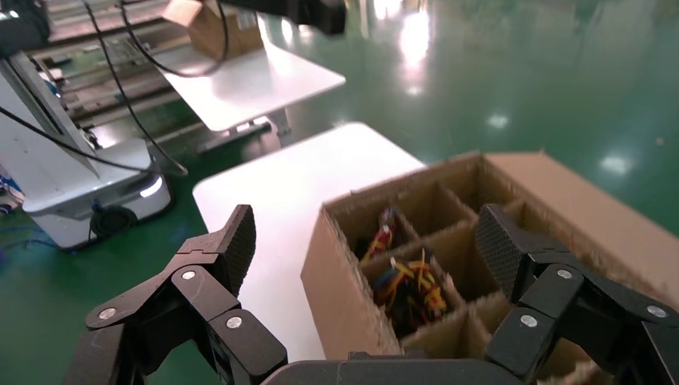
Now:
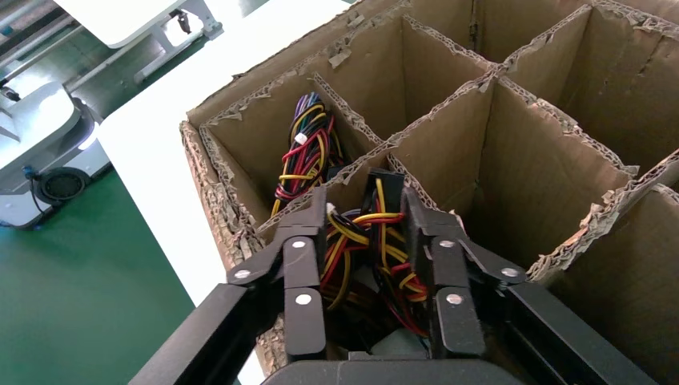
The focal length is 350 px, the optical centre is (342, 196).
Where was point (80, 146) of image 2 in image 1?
[141, 193]
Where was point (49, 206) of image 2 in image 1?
[95, 236]
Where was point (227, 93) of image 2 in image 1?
[346, 199]
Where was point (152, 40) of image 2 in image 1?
hidden
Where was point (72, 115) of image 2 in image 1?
[147, 168]
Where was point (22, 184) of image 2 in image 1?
[85, 212]
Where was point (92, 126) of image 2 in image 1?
[157, 179]
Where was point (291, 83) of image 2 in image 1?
[377, 201]
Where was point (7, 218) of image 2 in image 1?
[57, 238]
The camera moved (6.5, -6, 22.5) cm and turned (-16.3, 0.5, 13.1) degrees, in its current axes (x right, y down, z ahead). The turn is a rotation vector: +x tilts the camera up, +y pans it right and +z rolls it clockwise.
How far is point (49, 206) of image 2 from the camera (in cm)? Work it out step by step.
In image 1: (95, 236)
Lens distortion: small
With the camera's turn undone = (95, 236) rotated by (16.3, -0.5, -13.1) degrees = (98, 192)
Disparity in x = 98 - 49 = 49 px
Pixels from centre = 98 - 342 = -244 px
Depth = (focal length × move right - pixels from centre × move ahead) / disparity = (350 × 6.5 - (-244) × 22.5) / 49 = (2275 - (-5490)) / 49 = 7765 / 49 = 158.5 cm
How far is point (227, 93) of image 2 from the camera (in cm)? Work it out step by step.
In image 1: (346, 199)
Lens distortion: small
With the camera's turn undone = (346, 199) rotated by (16.3, -0.5, -13.1) degrees = (332, 97)
Disparity in x = 332 - 227 = 105 px
Pixels from centre = 332 - 342 = -10 px
Depth = (focal length × move right - pixels from centre × move ahead) / disparity = (350 × 6.5 - (-10) × 22.5) / 105 = (2275 - (-225)) / 105 = 2500 / 105 = 23.8 cm
